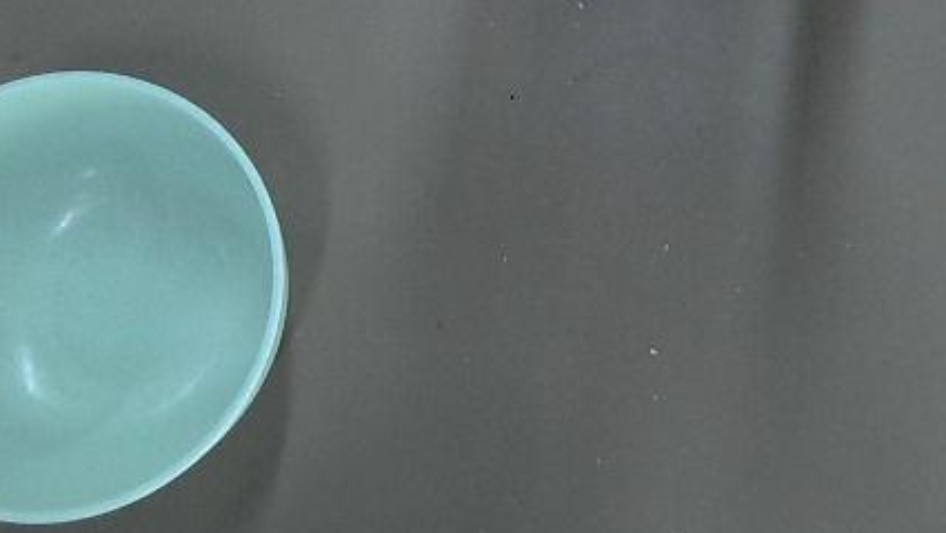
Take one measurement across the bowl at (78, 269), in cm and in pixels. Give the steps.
True size ≈ 13.6 cm
Opposite edges: (77, 72), (77, 518)
Size in pixels = 518 − 72 = 446 px
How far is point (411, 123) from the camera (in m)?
0.377
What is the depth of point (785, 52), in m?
0.382
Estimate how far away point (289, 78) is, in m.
0.380
